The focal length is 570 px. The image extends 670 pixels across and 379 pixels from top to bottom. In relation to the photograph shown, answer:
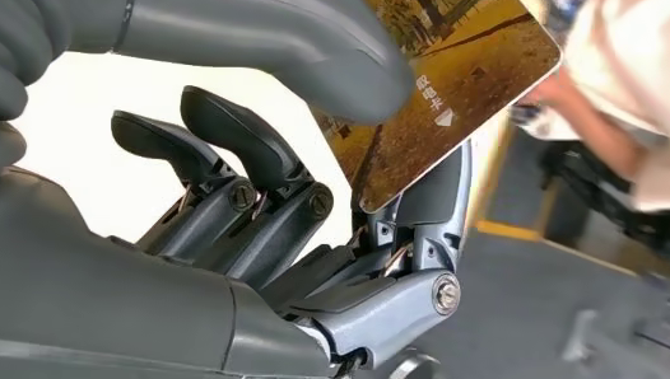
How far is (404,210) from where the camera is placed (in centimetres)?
13.6

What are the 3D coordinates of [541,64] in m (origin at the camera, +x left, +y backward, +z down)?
(-0.044, -0.116, -0.027)

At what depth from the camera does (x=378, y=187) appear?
13.5 centimetres

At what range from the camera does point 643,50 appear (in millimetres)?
767

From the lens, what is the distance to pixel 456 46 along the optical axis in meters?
0.123

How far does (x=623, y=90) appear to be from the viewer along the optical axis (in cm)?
80.9

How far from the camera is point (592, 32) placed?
0.802 m

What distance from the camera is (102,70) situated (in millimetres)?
317

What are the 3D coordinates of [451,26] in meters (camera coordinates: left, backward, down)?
(-0.026, -0.123, -0.037)

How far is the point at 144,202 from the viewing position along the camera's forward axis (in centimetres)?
36.1

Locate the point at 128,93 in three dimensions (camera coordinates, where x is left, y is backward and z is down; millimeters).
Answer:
(113, -329, -54)

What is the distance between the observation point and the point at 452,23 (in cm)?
12.3
